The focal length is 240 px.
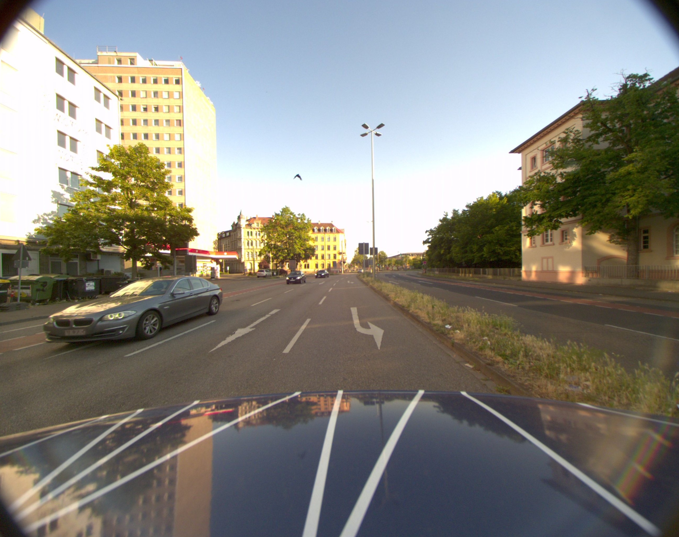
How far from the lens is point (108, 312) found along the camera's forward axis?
17.3 ft

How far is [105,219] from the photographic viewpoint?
15542 mm

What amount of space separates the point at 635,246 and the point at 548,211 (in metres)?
5.05

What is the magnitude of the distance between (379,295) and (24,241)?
77.5 ft

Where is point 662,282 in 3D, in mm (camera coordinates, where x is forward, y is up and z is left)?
(12762, -744, -17385)

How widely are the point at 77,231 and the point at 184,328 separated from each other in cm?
1396

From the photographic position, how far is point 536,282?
21.1 meters

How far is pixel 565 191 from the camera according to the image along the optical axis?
1599 cm

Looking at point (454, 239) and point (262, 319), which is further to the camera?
point (454, 239)

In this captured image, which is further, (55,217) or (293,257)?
(293,257)

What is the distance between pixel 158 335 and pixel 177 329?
3.85 ft

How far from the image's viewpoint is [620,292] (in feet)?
44.3

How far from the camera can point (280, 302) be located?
12.5 meters

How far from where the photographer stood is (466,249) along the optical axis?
104 feet

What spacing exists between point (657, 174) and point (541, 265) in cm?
924

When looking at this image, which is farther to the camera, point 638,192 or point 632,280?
point 632,280

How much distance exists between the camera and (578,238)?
17.4 metres

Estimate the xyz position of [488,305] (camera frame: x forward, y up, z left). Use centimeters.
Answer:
(992, -155, -622)

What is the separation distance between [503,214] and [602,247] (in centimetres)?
1304

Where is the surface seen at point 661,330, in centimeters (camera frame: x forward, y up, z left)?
(590, -155, -802)

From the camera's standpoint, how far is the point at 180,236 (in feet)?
59.4

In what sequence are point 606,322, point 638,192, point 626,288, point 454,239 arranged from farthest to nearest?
point 454,239 > point 626,288 > point 638,192 > point 606,322

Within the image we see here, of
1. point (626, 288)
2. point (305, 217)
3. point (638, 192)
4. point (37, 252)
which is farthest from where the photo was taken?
point (305, 217)
